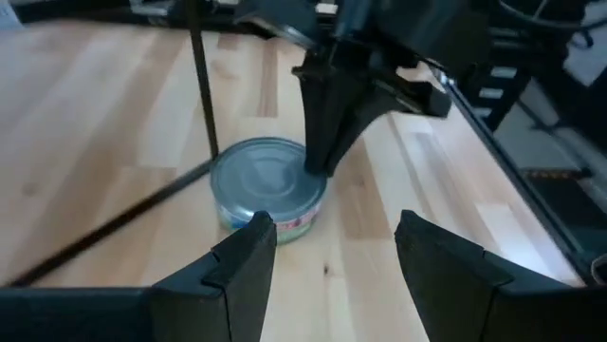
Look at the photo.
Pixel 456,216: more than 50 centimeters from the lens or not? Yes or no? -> No
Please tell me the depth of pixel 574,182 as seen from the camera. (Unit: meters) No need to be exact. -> Its depth is about 1.59 meters.
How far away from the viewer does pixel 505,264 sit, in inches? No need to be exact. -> 3 inches.
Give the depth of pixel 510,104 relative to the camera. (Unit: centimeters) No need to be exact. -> I'd say 58 centimeters.
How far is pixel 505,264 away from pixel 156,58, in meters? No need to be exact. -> Around 0.44 meters.
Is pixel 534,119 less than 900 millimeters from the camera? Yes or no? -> No
